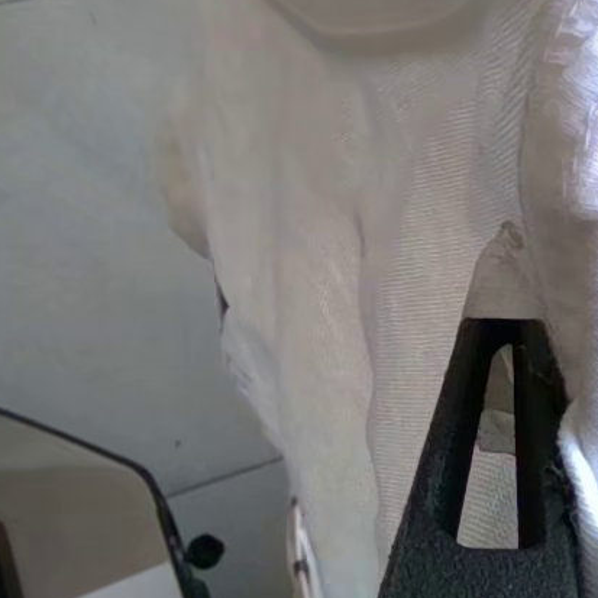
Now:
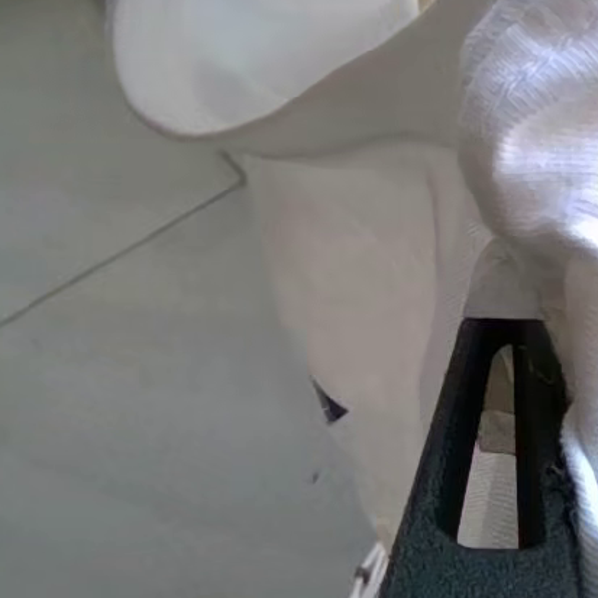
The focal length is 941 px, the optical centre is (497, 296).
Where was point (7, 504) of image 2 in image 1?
[24, 165]
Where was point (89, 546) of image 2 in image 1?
[92, 231]
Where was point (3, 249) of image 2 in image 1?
out of view
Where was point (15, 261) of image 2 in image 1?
out of view
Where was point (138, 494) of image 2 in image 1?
[154, 198]
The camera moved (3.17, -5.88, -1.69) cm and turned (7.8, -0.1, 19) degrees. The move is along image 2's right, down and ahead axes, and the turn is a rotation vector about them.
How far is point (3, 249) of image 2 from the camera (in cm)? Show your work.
Match in image 1: out of view, so can't triangulate
Estimated depth ≈ 116.9 cm
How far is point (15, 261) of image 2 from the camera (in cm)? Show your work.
Match in image 1: out of view, so can't triangulate
Estimated depth ≈ 116.0 cm
